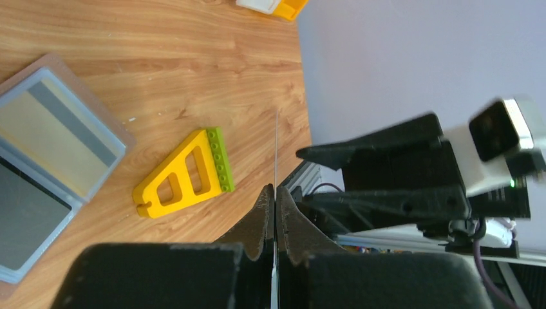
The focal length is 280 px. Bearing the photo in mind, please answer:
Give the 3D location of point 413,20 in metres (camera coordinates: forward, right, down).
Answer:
(0.685, 0.337, -0.340)

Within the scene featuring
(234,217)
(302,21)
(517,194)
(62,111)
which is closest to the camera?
(62,111)

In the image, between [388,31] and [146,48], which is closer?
[146,48]

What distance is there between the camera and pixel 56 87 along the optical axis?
219 mm

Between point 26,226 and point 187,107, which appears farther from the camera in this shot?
point 187,107

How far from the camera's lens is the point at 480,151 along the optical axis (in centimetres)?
22.6

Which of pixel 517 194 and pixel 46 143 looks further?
pixel 517 194

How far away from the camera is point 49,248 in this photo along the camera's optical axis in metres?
0.22

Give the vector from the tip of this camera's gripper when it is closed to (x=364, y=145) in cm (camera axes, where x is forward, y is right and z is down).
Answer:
(9.0, 7.5, -2.8)

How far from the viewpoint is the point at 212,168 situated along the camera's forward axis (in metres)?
0.39

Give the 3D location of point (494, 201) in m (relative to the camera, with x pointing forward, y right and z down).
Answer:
(0.261, 0.205, 0.042)

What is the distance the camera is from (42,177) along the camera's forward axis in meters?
0.21

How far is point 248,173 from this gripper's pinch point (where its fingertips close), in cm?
36.2

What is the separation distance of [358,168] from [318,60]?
593mm

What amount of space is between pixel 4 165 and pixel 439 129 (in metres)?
0.33

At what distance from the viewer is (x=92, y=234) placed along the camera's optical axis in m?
0.25

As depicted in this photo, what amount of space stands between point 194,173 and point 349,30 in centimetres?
59.9

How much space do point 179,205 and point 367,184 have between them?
8.45 inches

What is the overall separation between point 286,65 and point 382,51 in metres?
0.26

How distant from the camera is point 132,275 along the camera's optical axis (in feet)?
0.10

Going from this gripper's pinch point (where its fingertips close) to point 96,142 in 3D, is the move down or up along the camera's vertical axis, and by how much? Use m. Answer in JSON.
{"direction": "up", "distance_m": 0.030}

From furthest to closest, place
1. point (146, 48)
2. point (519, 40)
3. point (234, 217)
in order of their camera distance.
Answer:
1. point (519, 40)
2. point (234, 217)
3. point (146, 48)

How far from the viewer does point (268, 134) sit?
585 mm

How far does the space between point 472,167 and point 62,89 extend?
0.34 metres

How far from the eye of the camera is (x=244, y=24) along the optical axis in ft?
1.65

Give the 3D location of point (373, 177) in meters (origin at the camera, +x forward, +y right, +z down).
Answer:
(0.266, 0.091, 0.020)

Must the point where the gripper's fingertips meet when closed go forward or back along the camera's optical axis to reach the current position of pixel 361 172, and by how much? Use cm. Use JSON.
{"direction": "forward", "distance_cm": 12.5}
